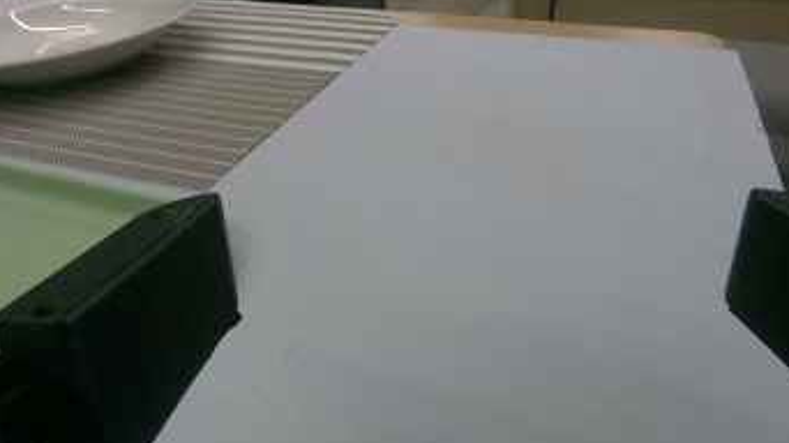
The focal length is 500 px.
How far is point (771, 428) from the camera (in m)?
0.147
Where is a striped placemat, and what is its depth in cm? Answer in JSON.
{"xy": [162, 121], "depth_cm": 31.3}
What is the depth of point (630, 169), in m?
0.257
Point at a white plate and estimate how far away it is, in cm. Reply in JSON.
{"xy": [47, 33], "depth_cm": 42.2}
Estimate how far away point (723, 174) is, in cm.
25.1
